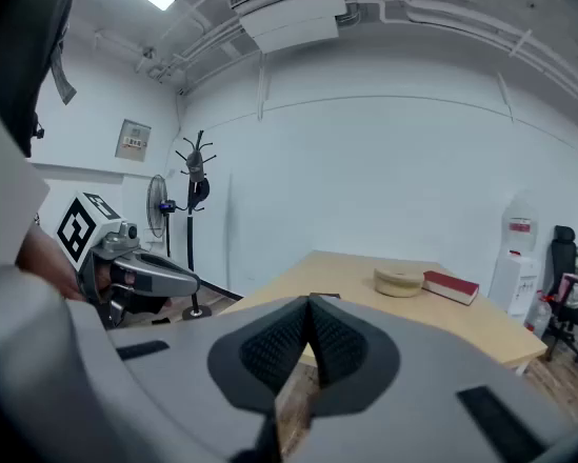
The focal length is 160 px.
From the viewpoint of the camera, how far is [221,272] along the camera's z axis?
195.6 cm

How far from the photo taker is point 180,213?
2294 millimetres

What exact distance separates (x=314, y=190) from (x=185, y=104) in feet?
10.20

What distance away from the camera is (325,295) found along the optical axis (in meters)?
0.60

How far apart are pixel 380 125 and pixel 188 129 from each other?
2835mm

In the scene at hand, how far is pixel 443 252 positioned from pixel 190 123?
146.77 inches

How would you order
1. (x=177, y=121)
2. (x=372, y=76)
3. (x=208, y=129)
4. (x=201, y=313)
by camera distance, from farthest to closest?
(x=177, y=121) > (x=208, y=129) > (x=201, y=313) > (x=372, y=76)

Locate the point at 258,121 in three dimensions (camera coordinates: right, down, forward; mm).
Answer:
(-368, -1217, 1540)

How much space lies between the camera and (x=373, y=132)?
104.8cm

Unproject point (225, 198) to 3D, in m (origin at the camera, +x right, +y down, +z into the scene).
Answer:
(-0.752, -0.382, 1.813)

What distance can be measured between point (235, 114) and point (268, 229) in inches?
61.10

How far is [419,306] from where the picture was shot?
45.4 cm

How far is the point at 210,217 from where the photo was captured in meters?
1.97

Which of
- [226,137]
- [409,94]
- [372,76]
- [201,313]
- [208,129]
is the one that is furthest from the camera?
[208,129]

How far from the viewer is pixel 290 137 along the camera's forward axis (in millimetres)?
1385

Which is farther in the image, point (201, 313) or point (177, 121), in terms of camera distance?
point (177, 121)

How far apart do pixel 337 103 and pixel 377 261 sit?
141.7cm

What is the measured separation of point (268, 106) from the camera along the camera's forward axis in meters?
1.47

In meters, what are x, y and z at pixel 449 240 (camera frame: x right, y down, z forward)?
(1.205, 0.096, 0.866)

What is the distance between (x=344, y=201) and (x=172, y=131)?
3.14m

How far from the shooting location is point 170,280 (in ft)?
0.57

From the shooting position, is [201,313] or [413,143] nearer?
[413,143]

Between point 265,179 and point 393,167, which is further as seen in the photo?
point 265,179
